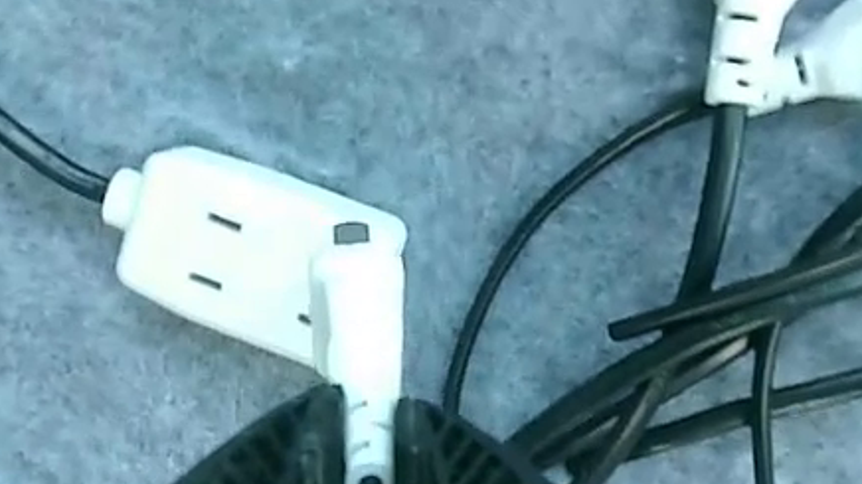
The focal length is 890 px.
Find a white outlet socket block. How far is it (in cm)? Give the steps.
Pixel: (222, 232)
Endpoints: (214, 328), (274, 169)
Span in the image = sqrt((274 - 214)^2 + (328 - 169)^2) = 170 px
True span ≈ 3.3 cm
Distance = focal length * true span / span in the image = 890 * 3.3 / 170 = 17.3 cm
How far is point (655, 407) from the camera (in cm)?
16.2
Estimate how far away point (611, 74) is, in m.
0.168
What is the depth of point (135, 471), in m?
0.199
